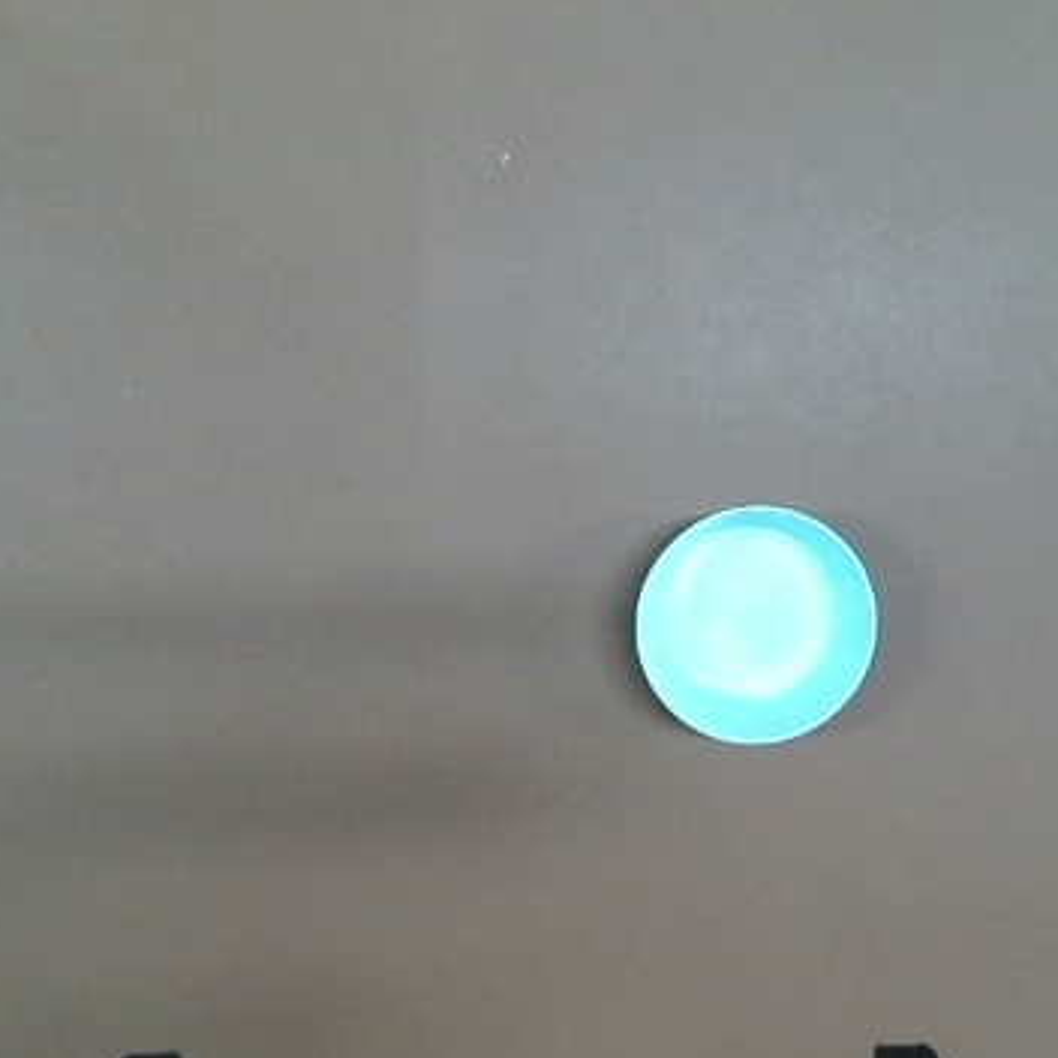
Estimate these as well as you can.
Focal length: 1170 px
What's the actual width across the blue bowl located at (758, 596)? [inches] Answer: Approx. 4.7 inches.
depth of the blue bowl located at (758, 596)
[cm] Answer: Approx. 60.8 centimetres.
